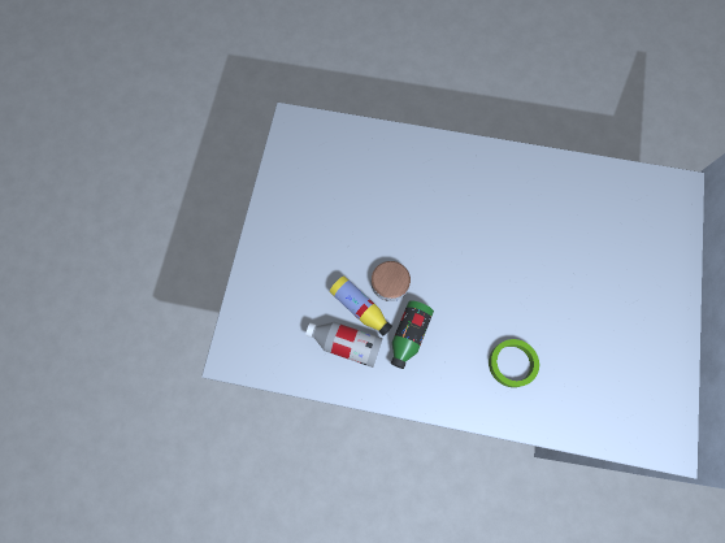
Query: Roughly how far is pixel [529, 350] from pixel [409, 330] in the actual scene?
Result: 25.7 centimeters
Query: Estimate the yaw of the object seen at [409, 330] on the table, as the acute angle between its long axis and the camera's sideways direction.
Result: 67°
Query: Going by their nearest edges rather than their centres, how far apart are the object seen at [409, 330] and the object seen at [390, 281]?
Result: 1.9 centimeters
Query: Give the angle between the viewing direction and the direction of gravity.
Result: 19°
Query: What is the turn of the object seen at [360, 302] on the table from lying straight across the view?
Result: 44°
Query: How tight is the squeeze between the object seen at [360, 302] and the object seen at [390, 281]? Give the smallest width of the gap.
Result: 2.0 centimeters
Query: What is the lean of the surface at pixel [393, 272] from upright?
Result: 90°
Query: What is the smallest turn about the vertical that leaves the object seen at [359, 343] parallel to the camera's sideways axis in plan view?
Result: 19°
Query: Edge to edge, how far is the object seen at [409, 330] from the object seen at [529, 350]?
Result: 14.6 centimeters
